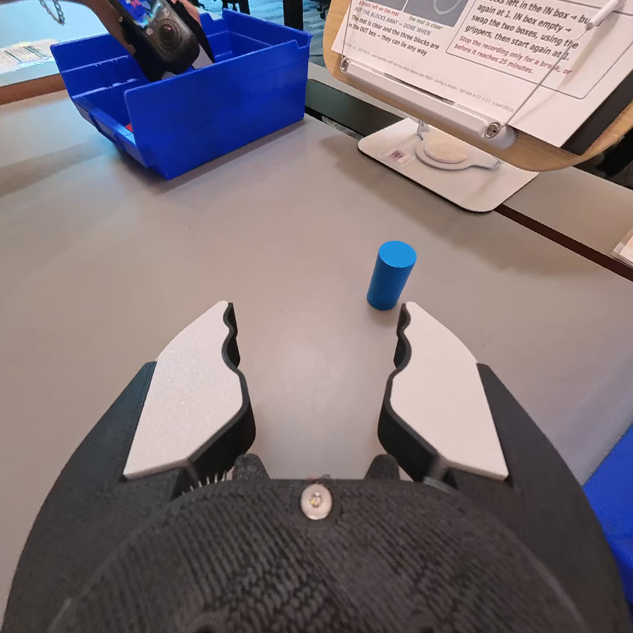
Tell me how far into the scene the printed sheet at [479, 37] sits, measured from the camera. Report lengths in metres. 0.230 metres.
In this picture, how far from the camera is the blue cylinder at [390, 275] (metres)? 0.213 metres.
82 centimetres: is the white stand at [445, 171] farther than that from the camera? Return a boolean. False
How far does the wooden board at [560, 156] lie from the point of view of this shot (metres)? 0.216 metres.
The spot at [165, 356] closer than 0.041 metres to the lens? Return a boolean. False
